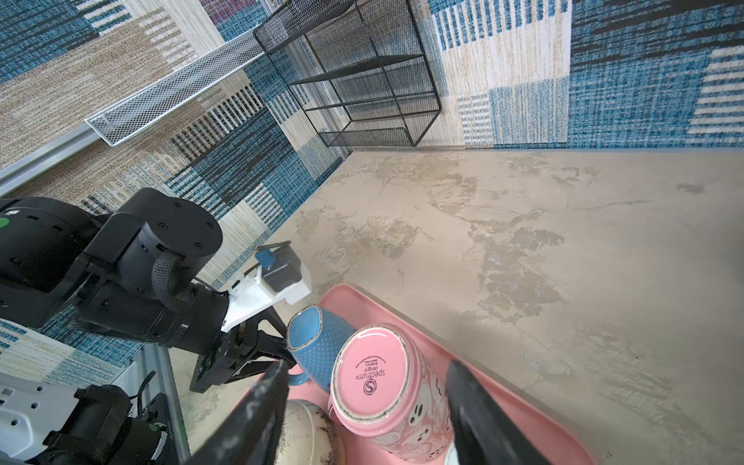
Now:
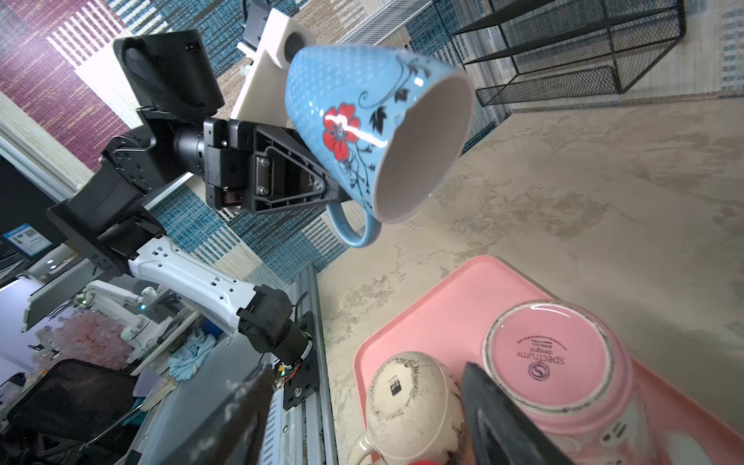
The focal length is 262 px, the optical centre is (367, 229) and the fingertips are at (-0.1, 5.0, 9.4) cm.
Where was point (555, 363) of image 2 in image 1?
[380, 376]
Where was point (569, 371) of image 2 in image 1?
[387, 379]
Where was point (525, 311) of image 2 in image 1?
[360, 339]
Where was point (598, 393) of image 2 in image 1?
[402, 391]
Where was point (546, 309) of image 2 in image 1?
[372, 333]
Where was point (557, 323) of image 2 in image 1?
[379, 342]
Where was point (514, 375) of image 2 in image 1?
[354, 397]
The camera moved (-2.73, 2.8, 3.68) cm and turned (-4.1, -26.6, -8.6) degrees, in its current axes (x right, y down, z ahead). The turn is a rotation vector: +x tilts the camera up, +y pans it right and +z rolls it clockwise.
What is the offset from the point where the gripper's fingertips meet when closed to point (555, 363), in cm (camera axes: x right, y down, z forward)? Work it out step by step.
In image 1: (380, 376)
Lens distortion: small
With the camera's turn undone = (380, 376) rotated by (4.1, 26.6, 8.6) degrees = (486, 378)
Shift in x = 486 - 555 = -69 px
Pixels from centre = 486 - 367 = 119 px
Depth = (focal length * move right - pixels from centre * move ahead) / shift = (262 * (-2.73) - 119 * 3.68) / (-69) = (-715.26 - 437.92) / (-69) = -1153.18 / (-69) = 16.7 cm
Right of the camera ≈ 12.0 cm
Down from the camera ≈ 8.0 cm
Offset = (right, down, depth) - fingertips = (12.0, 8.0, 16.7) - (-0.1, 5.0, 9.4) = (12.1, 3.0, 7.3) cm
Would closing now pinch that exact spot? no
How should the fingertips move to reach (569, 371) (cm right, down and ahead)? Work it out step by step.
In image 1: (387, 379)
Lens distortion: small
With the camera's turn undone = (387, 379) rotated by (4.1, 26.6, 8.6) degrees = (494, 384)
Shift in x = 494 - 569 = -75 px
Pixels from centre = 494 - 367 = 127 px
Depth = (focal length * move right - pixels from centre * move ahead) / shift = (262 * (-2.73) - 127 * 3.68) / (-75) = (-715.26 - 467.36) / (-75) = -1182.62 / (-75) = 15.8 cm
Right of the camera ≈ 12.2 cm
Down from the camera ≈ 8.1 cm
Offset = (right, down, depth) - fingertips = (12.2, 8.1, 15.8) - (-0.1, 5.0, 9.4) = (12.3, 3.1, 6.4) cm
Would closing now pinch that exact spot? no
